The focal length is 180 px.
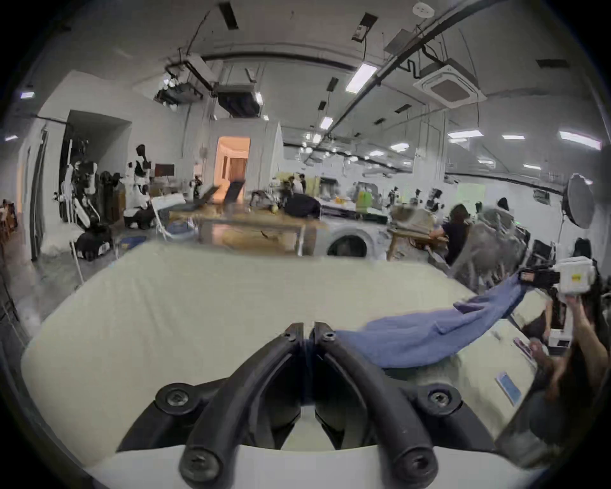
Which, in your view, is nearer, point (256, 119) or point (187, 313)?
point (187, 313)

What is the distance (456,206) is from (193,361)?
2124 mm

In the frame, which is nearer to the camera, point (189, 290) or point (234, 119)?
point (189, 290)

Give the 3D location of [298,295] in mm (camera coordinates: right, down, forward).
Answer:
(-26, 185, 642)

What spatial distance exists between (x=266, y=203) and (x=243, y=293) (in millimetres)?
866

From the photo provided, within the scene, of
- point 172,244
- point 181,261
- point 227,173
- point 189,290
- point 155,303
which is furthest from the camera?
point 227,173

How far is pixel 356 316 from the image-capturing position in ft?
1.85

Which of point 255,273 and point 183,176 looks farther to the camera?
point 183,176

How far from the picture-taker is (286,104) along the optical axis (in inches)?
248.48

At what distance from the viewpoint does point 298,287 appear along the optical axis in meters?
0.70

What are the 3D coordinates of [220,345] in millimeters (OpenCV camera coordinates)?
(-206, 243, 364)

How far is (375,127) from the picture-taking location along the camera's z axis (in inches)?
284.59

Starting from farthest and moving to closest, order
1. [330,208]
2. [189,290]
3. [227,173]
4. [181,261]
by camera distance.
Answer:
[227,173] > [330,208] > [181,261] > [189,290]

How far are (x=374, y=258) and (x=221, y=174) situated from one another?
5893mm

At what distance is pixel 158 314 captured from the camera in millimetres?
381

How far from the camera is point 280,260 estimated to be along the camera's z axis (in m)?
0.93

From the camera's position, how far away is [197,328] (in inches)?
15.42

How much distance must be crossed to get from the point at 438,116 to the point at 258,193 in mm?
7564

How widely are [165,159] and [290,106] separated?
18.201 ft

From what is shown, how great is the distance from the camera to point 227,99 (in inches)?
140.73

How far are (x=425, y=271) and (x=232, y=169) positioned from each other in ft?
20.49

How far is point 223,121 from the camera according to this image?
4.72 m

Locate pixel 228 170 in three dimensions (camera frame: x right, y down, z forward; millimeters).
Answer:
(-2653, -2578, 5539)
